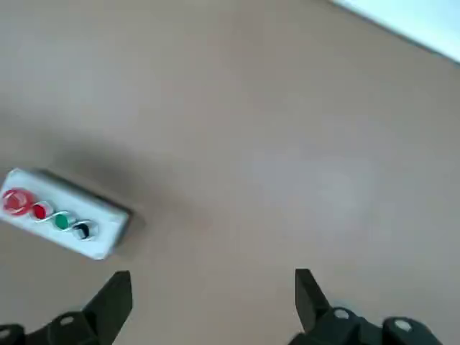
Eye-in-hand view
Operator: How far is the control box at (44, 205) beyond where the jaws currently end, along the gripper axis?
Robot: About 236 millimeters
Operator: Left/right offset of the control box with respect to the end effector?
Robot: Left by 258 millimeters
